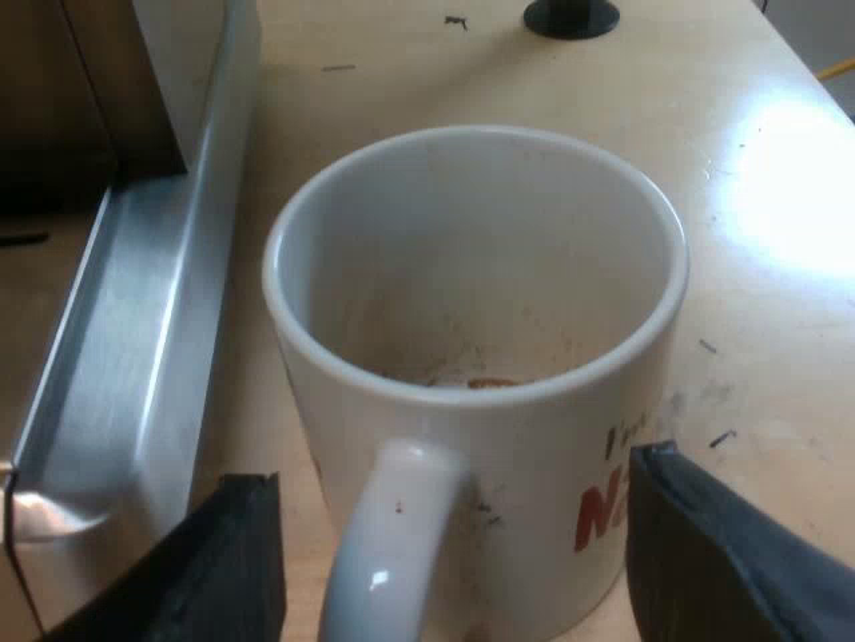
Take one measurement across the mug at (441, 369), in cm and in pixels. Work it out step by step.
Real size: about 7.8 cm
Endpoints: (276, 331), (649, 418)
Size in pixels = sqrt((649 - 276)^2 + (418 - 331)^2) = 383 px
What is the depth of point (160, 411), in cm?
19.8
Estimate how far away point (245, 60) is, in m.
0.341
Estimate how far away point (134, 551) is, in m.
0.184
